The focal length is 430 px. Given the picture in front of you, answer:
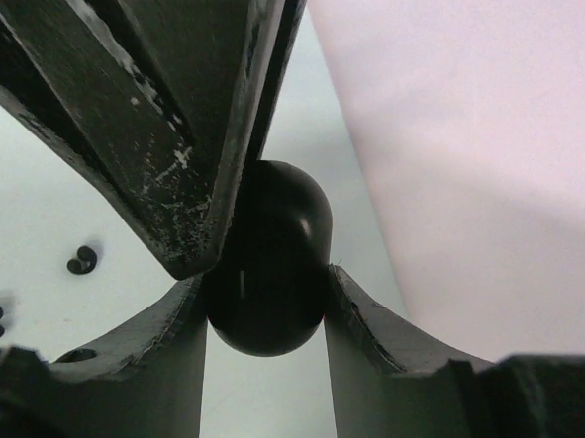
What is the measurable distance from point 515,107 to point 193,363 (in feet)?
1.853

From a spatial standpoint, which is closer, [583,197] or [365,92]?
[583,197]

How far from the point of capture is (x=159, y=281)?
42.1 centimetres

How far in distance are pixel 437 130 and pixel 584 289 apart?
27.6cm

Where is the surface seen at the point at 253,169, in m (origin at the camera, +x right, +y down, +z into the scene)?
(-0.012, -0.015, 0.126)

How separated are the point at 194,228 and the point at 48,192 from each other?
0.339 meters

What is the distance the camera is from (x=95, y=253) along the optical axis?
15.11 inches

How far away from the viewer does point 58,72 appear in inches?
2.96

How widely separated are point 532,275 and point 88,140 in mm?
618

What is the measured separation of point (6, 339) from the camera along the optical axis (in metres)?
0.322

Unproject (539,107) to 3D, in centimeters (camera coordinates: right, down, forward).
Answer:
(29.9, -13.6, 53.2)

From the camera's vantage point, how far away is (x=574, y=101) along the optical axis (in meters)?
0.509

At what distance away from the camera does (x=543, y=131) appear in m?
0.535

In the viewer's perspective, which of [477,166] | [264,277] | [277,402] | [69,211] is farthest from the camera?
[477,166]

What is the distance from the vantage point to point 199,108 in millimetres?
78

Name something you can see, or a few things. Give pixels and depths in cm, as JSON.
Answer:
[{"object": "charging case", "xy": [270, 245], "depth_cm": 12.4}]

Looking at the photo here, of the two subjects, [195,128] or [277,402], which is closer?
[195,128]

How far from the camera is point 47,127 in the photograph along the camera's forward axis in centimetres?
7.8
